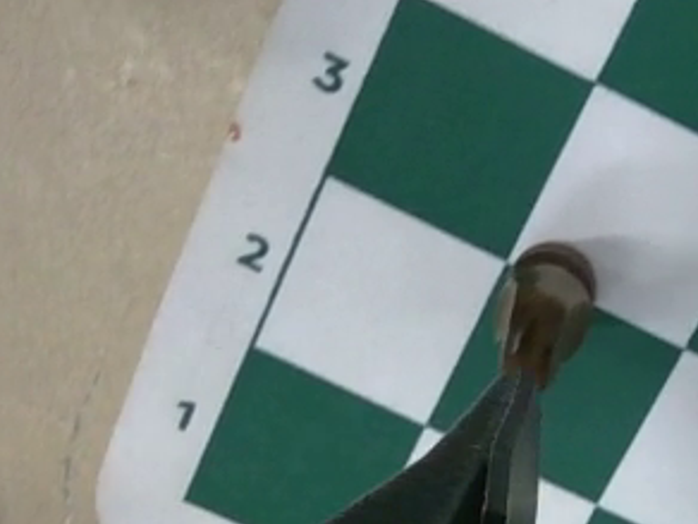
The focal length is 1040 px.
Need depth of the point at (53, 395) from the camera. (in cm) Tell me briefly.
About 22.8 centimeters from the camera.
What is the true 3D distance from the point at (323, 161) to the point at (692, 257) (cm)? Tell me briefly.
7.0 centimeters or so.
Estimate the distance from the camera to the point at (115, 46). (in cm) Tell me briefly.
I'd say 20.5 centimeters.
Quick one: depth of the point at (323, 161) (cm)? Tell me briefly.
The point at (323, 161) sits about 19.8 centimeters away.
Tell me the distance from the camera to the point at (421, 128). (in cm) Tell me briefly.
About 19.1 centimeters.
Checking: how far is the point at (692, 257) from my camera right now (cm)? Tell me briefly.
Close to 18.2 centimeters.
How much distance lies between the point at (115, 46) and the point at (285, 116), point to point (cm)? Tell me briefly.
Approximately 3.3 centimeters.
